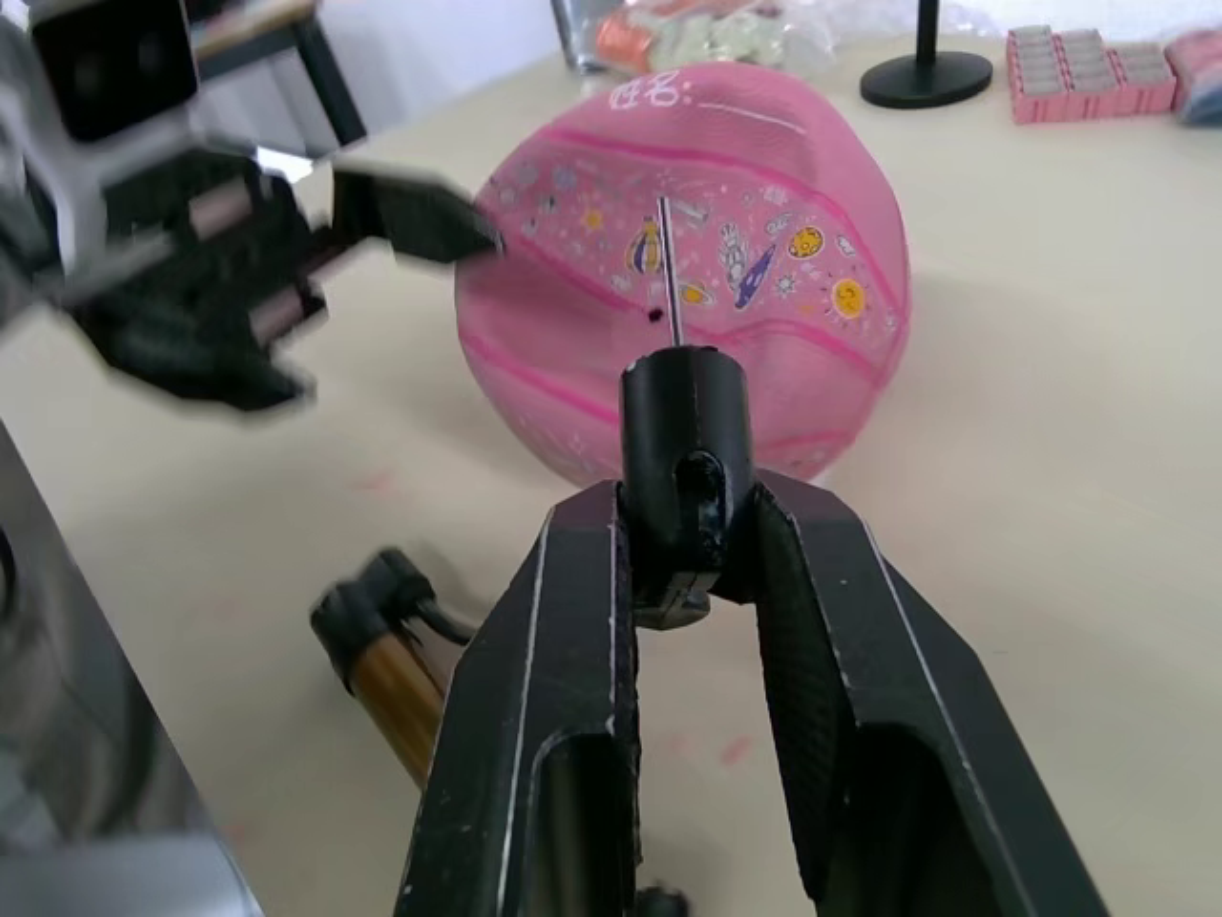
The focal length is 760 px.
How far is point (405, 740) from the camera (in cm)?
24.6
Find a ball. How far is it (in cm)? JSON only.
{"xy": [787, 228], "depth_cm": 24.1}
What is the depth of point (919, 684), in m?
0.062
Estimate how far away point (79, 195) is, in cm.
21.4
